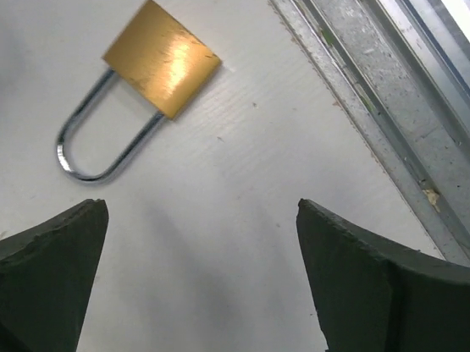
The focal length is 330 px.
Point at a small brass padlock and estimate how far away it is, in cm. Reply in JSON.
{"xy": [164, 63], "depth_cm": 18.9}
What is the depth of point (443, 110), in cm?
19.0
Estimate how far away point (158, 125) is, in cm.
20.7
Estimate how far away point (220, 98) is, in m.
0.20
